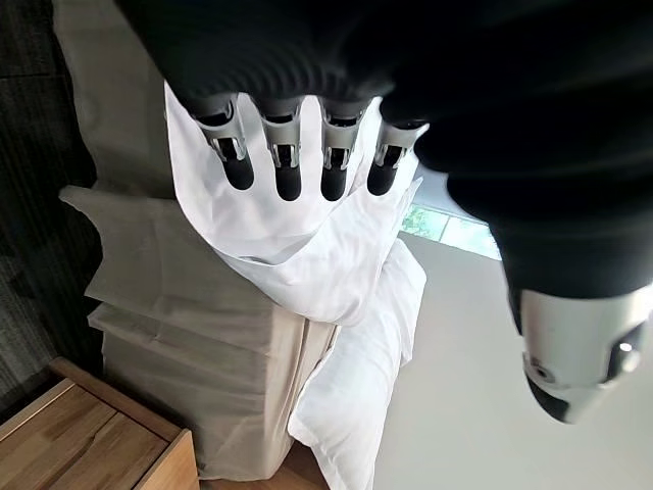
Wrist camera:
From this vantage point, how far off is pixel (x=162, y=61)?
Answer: Approx. 7.2cm.
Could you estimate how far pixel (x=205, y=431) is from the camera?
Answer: Approx. 66.8cm.
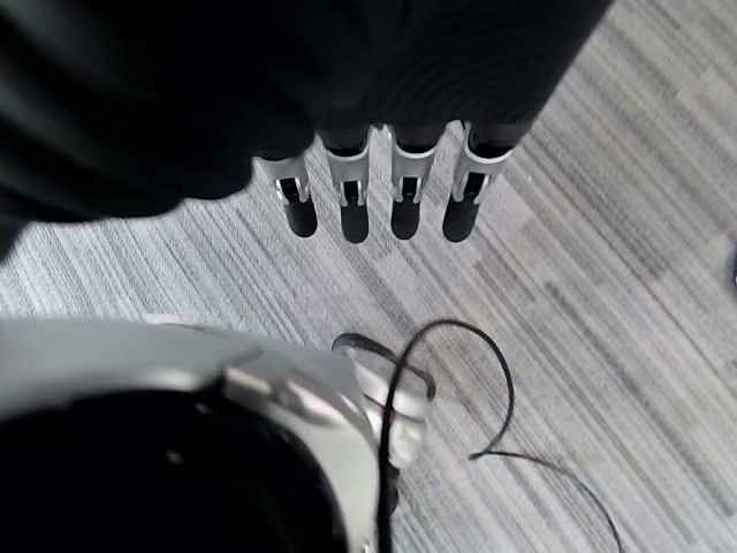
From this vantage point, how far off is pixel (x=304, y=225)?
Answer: Approx. 22.6cm.
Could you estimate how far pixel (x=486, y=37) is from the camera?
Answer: Approx. 6.3cm.
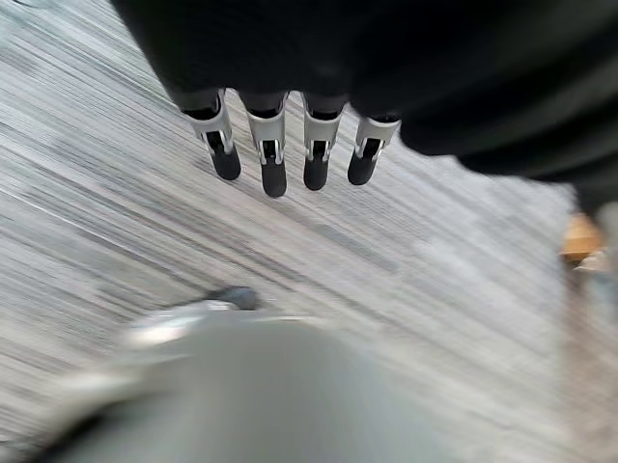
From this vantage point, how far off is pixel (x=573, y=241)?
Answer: Approx. 84.6cm.
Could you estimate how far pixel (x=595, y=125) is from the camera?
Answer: Approx. 6.2cm.
